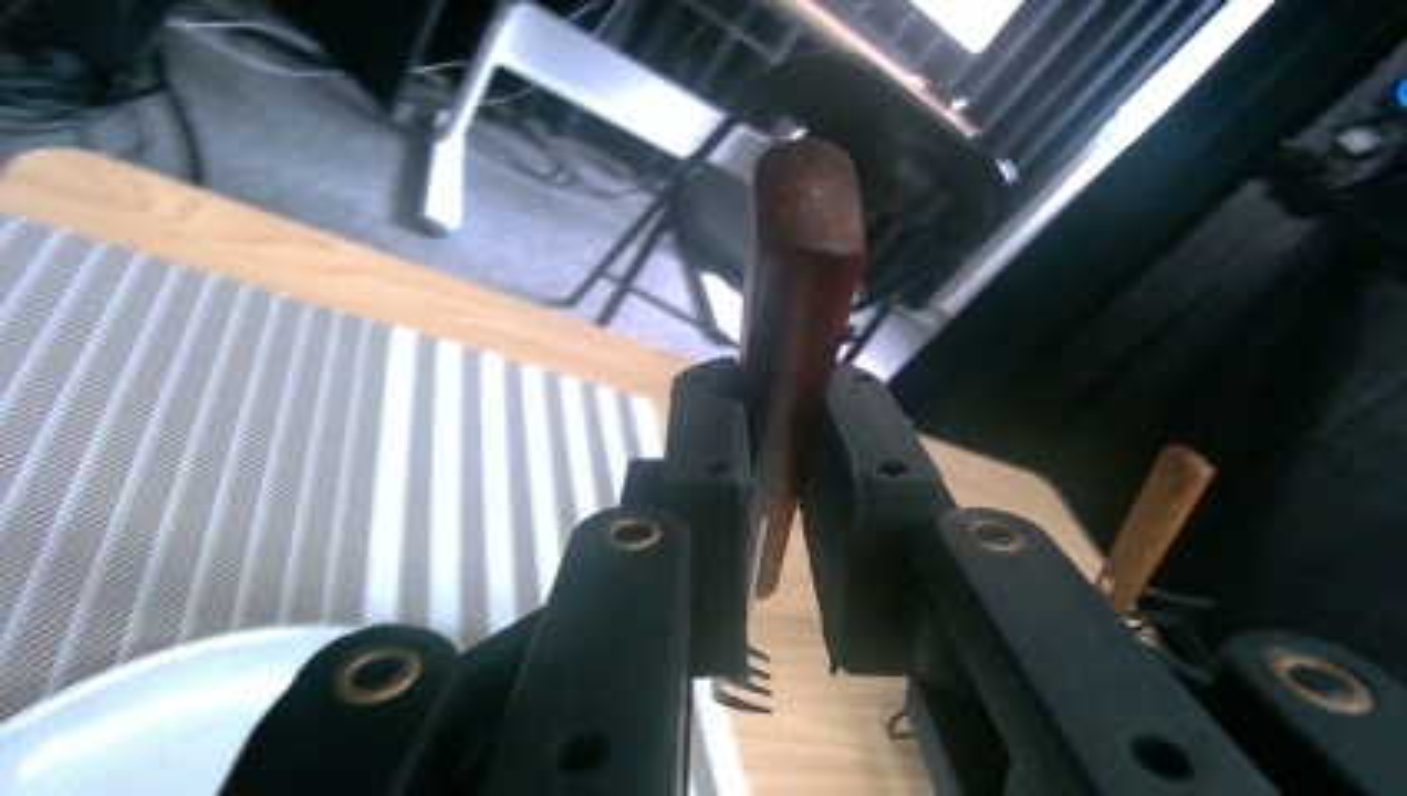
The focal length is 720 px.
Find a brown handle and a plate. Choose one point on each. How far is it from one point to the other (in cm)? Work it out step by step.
Brown handle: pixel (808, 257), depth: about 7.6 cm
Plate: pixel (144, 731), depth: about 18.6 cm
Offset in the image plane: about 18.6 cm
Depth offset = 18.6 - 7.6 = 11.0 cm
Distance = sqrt(offset in the image plane^2 + depth offset^2) = sqrt(18.6^2 + 11.0^2) = 21.6 cm
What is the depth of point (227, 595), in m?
0.229
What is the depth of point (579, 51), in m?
1.707
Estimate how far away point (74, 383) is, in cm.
24.7
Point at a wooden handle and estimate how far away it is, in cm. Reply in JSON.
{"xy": [1179, 475], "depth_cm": 25.5}
